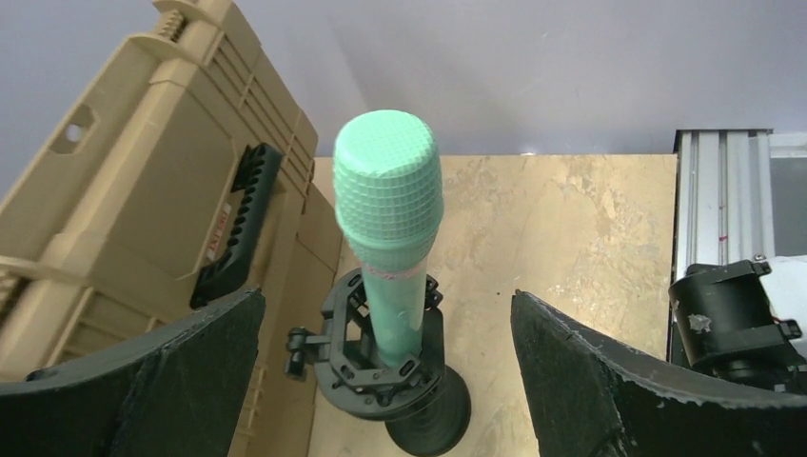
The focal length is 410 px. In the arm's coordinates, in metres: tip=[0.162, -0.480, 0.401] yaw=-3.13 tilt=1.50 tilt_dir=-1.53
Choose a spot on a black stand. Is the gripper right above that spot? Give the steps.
Black stand: at (413, 395)
Going straight down, the gripper lands at: (547, 455)
Error right in the picture ≈ -0.042 m
Error up in the picture ≈ 0.001 m
Picture right, in the arm's axes = (cos(yaw), sin(yaw)) = (cos(-3.13), sin(-3.13)) = (-1.000, -0.012)
Picture up, in the arm's axes = (-sin(yaw), cos(yaw)) = (0.012, -1.000)
Move = error right × picture right + error up × picture up = -0.042 × (-1.000, -0.012) + 0.001 × (0.012, -1.000) = (0.042, 0.000) m
Target = tip + move = (0.162, -0.480) + (0.042, 0.000) = (0.204, -0.480) m
Length of the move = √(0.042² + 0.000²) = 0.042 m
Lined up (within 0.02 m)? 0.042 ≥ 0.02, so no
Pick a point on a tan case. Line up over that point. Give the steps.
Tan case: at (116, 218)
Going straight down, the gripper lands at: (547, 455)
Error right in the picture ≈ -0.190 m
Error up in the picture ≈ 0.093 m
Picture right, in the arm's axes = (cos(yaw), sin(yaw)) = (cos(-3.13), sin(-3.13)) = (-1.000, -0.012)
Picture up, in the arm's axes = (-sin(yaw), cos(yaw)) = (0.012, -1.000)
Move = error right × picture right + error up × picture up = -0.190 × (-1.000, -0.012) + 0.093 × (0.012, -1.000) = (0.191, -0.091) m
Target = tip + move = (0.162, -0.480) + (0.191, -0.091) = (0.353, -0.571) m
Length of the move = √(0.191² + (-0.091)²) = 0.212 m
Lined up to begin with (within 0.02 m)? 0.212 ≥ 0.02, so no
